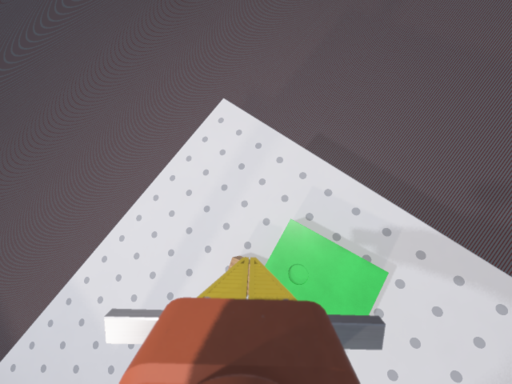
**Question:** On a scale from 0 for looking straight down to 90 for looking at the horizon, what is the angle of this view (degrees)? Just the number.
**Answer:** 18

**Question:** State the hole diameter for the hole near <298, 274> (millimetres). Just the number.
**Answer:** 29

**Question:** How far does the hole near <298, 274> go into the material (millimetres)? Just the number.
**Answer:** 5

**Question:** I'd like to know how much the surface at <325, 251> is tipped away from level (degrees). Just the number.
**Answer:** 0

